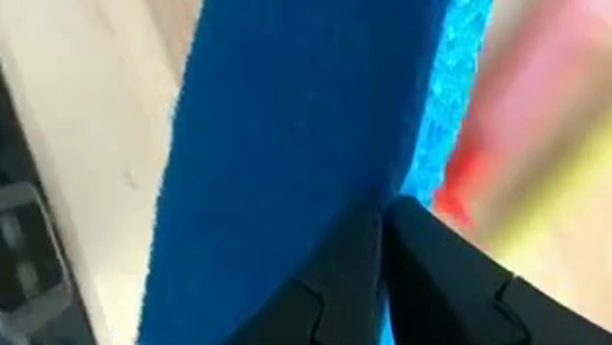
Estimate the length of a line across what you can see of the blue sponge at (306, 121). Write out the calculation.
Actual size ≈ 5.5 cm
Edge pixels: (182, 91), (447, 156)
Size in pixels = √((447 − 182)² + (156 − 91)²) = 273 px
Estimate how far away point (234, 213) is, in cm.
12.0
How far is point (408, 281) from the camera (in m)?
0.084
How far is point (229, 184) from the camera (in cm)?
12.2
